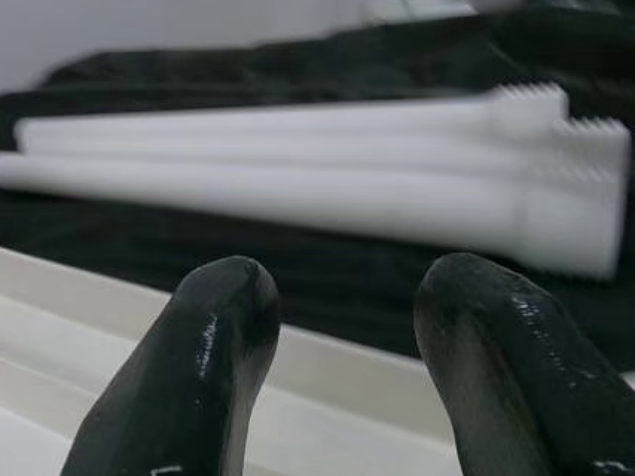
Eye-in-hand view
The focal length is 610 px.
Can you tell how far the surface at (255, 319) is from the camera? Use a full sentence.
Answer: The surface at (255, 319) is at a depth of 8.3 centimeters.
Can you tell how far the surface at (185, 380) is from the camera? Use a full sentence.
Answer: The surface at (185, 380) is at a depth of 6.4 centimeters.
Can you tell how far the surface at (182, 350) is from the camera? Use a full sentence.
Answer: The surface at (182, 350) is at a depth of 6.7 centimeters.
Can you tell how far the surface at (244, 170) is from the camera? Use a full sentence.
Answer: The surface at (244, 170) is at a depth of 32.9 centimeters.
